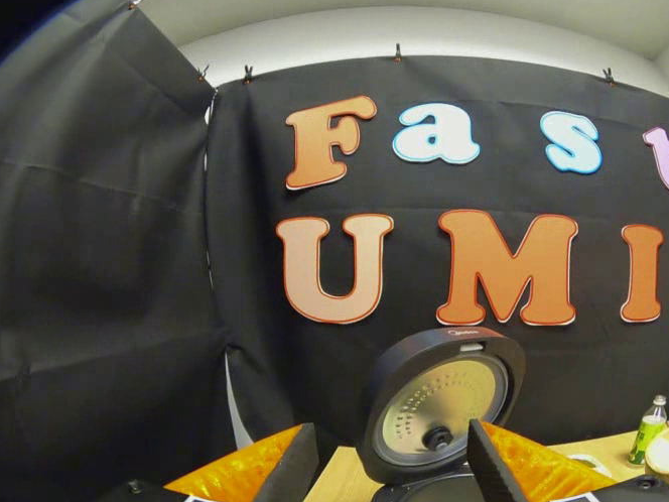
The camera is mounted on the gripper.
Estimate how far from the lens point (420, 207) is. approx. 768 millimetres
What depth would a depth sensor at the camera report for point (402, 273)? approx. 761 millimetres
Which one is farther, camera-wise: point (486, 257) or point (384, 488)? point (486, 257)
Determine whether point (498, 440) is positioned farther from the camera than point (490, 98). nope
